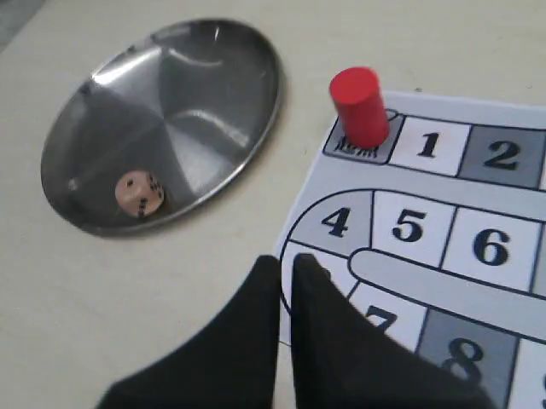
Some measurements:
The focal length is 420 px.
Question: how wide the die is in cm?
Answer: 3.8

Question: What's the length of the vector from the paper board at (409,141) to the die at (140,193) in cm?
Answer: 21.4

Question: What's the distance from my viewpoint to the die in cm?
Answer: 33.2

